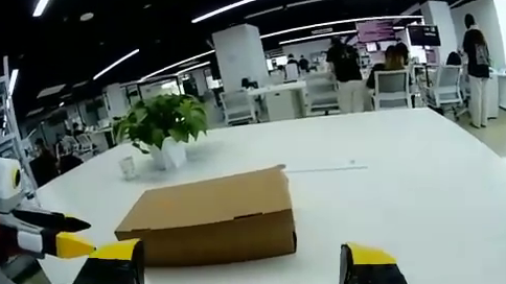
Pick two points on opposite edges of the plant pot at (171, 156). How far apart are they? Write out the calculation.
Physical span ≈ 13.9 cm
Opposite edges: (153, 161), (184, 147)
Span in pixels = √((184 - 153)² + (161 - 147)²) = 34 px
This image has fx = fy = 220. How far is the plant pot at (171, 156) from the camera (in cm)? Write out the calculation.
Distance from the camera = focal length · physical span / span in pixels = 220 · 13.9 / 34 = 89.9 cm
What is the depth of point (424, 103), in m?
2.343
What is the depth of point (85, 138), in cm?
441.3
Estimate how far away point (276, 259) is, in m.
0.307
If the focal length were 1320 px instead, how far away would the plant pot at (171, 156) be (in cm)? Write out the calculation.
Distance from the camera = focal length · physical span / span in pixels = 1320 · 13.9 / 34 = 539.6 cm
